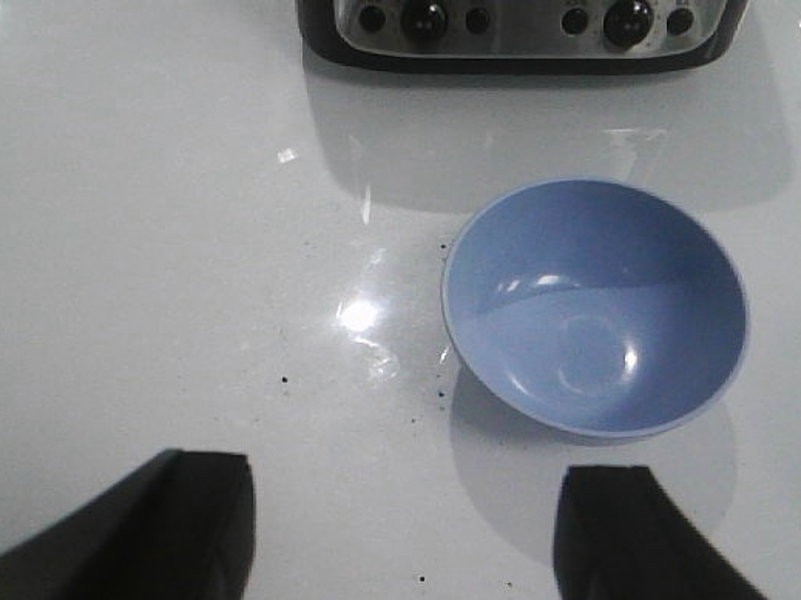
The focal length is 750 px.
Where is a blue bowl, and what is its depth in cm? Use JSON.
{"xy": [594, 309], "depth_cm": 39.5}
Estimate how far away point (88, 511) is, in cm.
9.2
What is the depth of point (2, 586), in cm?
7.7
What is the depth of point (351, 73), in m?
0.48
